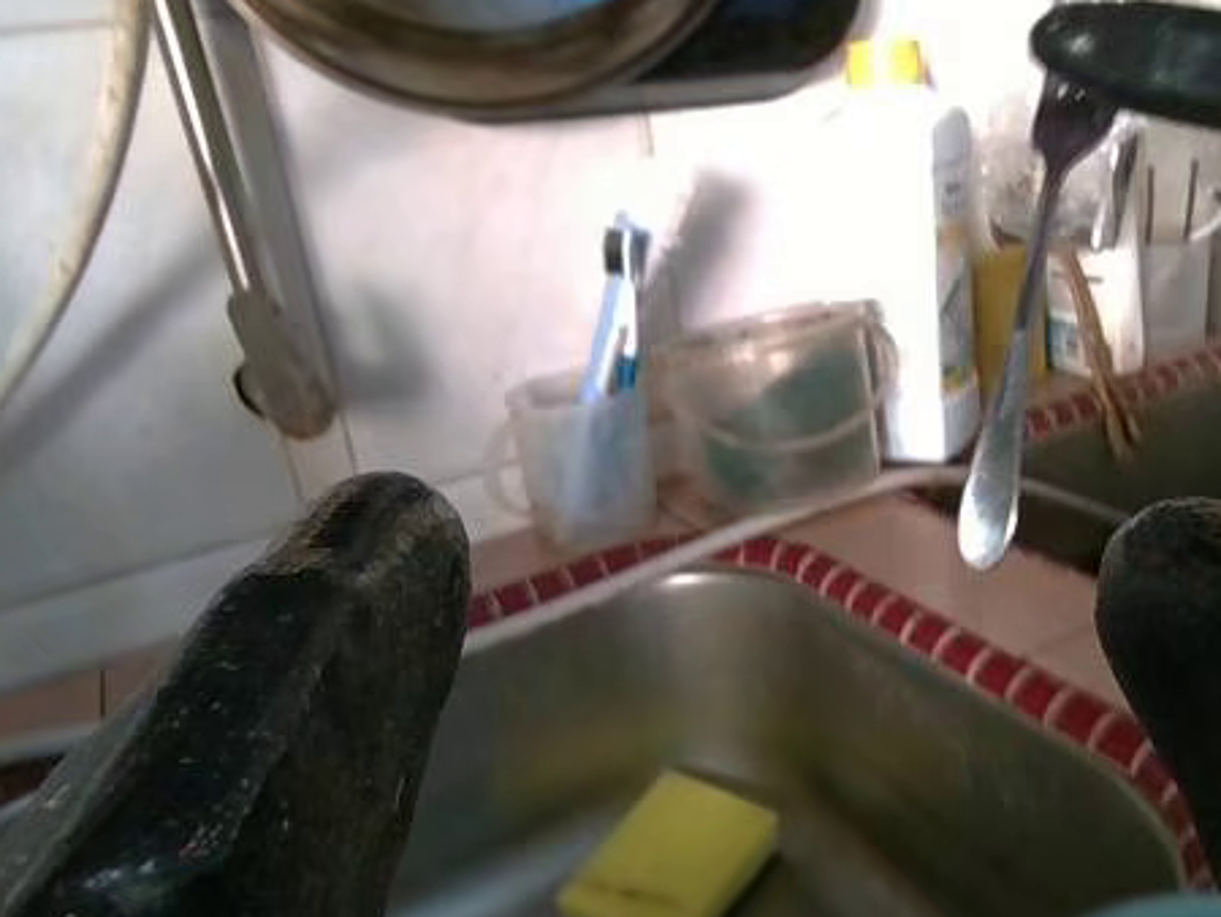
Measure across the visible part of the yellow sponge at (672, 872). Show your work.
Real size ≈ 6.6 cm
Endpoints: (617, 830), (723, 911)
Apparent size = √((723 - 617)² + (911 - 830)²) = 133 px
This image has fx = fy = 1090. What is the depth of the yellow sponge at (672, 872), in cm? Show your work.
Distance = focal length × real size / apparent size = 1090 × 6.6 / 133 = 54.1 cm
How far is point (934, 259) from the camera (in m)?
0.576
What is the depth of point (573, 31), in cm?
48.3
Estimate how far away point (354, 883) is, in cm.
7.5
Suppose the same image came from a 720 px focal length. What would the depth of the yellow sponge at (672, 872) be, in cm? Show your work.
Distance = focal length × real size / apparent size = 720 × 6.6 / 133 = 35.7 cm
